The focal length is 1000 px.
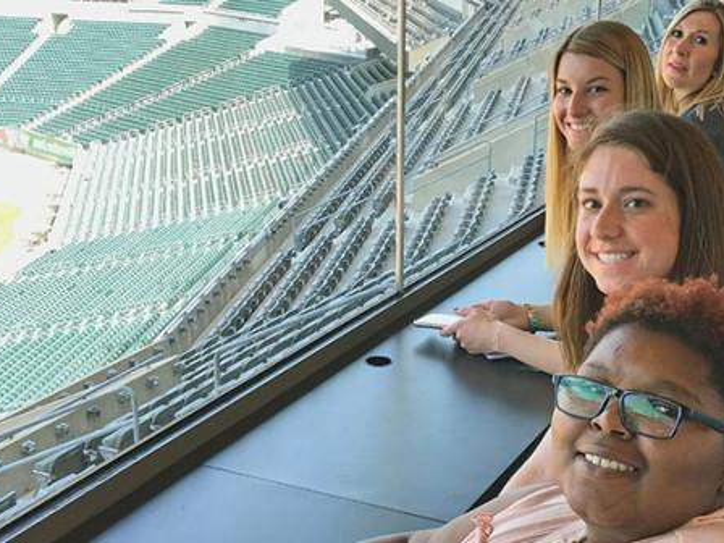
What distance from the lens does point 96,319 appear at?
4.30 meters

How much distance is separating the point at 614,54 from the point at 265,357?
76 cm

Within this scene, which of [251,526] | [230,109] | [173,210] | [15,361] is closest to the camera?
[251,526]

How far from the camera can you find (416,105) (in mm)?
2301

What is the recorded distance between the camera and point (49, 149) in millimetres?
2571

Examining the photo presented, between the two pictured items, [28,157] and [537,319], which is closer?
[537,319]

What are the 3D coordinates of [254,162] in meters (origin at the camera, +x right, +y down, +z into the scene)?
(-0.49, -0.50, 4.64)

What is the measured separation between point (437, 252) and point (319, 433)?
3.01 ft

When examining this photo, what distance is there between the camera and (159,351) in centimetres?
255

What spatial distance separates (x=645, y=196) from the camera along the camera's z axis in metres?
1.07

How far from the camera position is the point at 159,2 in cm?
284

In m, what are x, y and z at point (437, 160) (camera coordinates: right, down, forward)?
(0.24, -0.36, 3.21)

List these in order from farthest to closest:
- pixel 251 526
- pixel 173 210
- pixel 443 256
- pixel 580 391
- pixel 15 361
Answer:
pixel 173 210 > pixel 15 361 > pixel 443 256 > pixel 251 526 > pixel 580 391

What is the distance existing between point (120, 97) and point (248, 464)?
146 inches

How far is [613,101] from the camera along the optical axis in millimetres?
1638

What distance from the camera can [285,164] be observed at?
4152mm

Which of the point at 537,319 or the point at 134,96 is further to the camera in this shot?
the point at 134,96

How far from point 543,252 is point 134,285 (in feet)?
7.91

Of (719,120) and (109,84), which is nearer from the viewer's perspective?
(719,120)

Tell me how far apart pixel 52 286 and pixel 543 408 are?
308cm

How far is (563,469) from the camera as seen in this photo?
27.6 inches

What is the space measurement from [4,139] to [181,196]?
2.76 meters

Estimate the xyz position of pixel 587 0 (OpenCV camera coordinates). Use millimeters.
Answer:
(763, -917, 3340)
